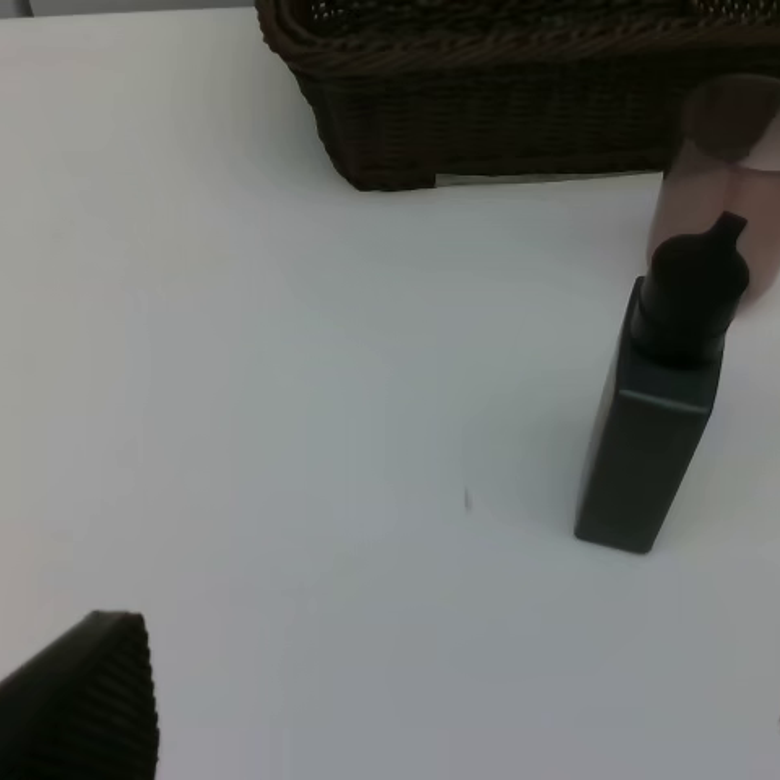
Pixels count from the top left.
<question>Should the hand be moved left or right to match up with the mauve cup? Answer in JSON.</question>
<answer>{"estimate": "right"}</answer>
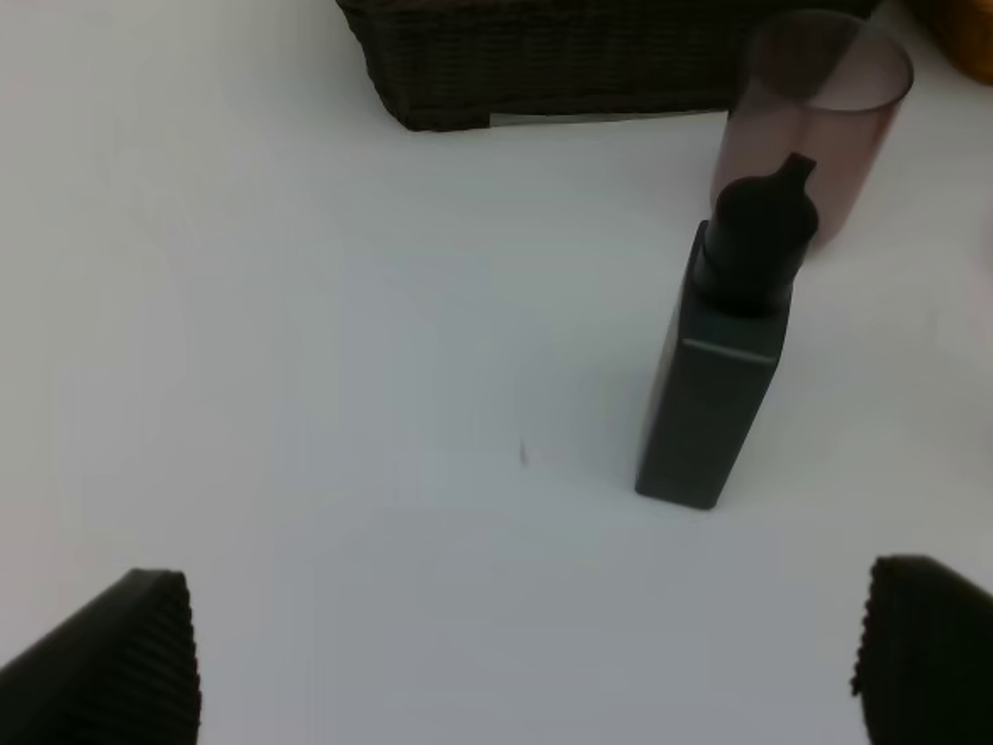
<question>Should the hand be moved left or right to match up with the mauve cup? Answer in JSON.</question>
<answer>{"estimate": "right"}</answer>
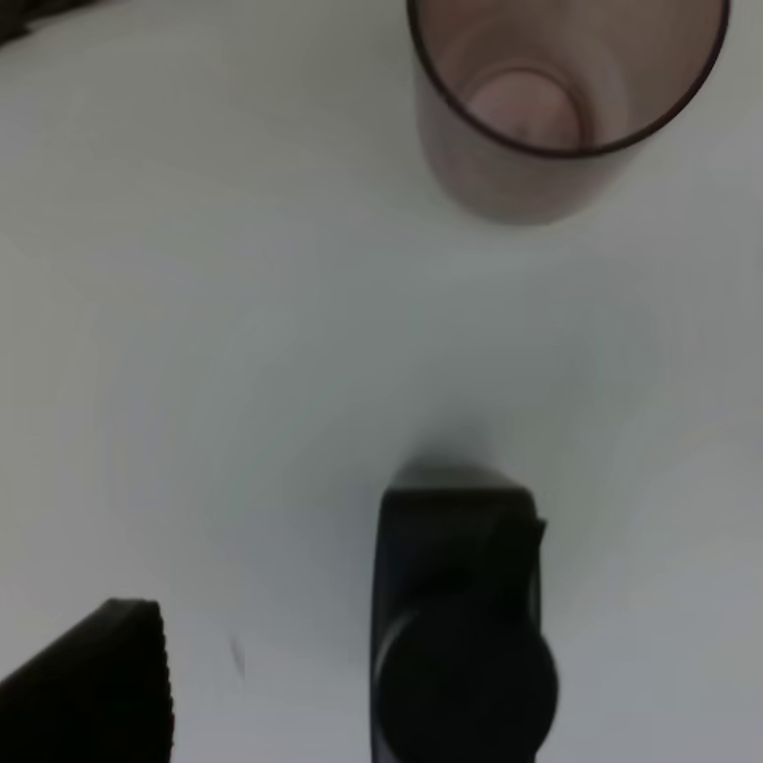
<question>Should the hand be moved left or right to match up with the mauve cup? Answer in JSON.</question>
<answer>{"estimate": "right"}</answer>
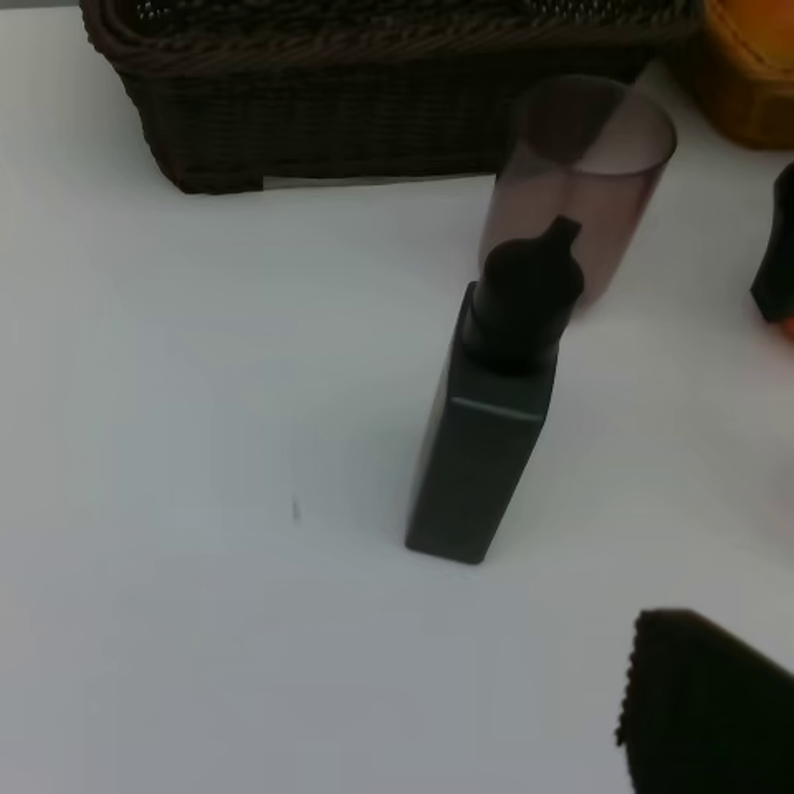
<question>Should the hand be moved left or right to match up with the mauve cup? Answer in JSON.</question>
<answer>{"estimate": "right"}</answer>
